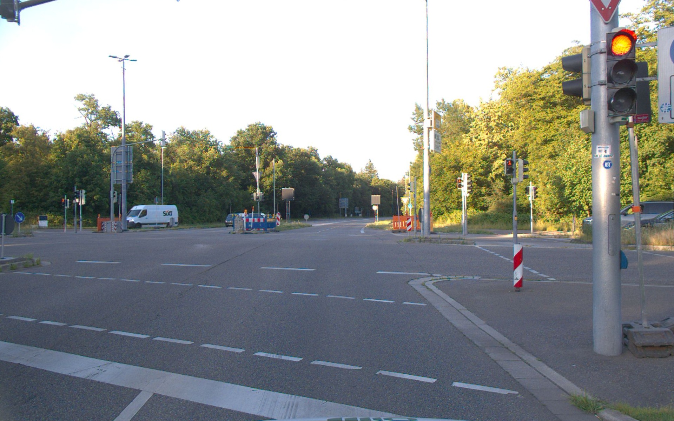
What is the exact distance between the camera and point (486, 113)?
66319mm

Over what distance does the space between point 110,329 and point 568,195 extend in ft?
136

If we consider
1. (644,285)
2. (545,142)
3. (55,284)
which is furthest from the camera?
(545,142)

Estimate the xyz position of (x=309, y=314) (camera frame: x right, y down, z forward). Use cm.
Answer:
(-46, 146, 806)

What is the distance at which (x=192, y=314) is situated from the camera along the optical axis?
818 centimetres

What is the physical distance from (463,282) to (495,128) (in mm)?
57481

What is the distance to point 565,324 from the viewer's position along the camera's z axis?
7214 millimetres

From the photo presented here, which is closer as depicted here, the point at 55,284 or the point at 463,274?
the point at 55,284

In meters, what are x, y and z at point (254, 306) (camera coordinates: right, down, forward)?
(-1.36, 1.46, 8.77)

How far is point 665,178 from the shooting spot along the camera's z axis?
38.4 meters

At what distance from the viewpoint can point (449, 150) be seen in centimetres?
6544

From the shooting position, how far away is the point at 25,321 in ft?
25.2

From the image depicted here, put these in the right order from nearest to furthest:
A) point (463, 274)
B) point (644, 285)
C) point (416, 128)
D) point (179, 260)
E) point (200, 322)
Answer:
1. point (200, 322)
2. point (644, 285)
3. point (463, 274)
4. point (179, 260)
5. point (416, 128)

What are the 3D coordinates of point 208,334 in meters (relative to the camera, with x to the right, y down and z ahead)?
(-1.63, 1.47, 6.88)

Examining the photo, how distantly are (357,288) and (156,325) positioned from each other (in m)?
4.21

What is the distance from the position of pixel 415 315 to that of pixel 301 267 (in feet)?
21.6

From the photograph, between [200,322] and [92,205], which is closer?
[200,322]

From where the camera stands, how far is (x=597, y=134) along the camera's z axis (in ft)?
19.6

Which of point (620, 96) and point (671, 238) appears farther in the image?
point (671, 238)

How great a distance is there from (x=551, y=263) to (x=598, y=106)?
30.8ft

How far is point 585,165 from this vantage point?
137 feet

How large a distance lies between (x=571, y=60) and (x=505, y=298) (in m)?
4.46

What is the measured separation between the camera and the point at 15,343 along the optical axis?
6401 millimetres
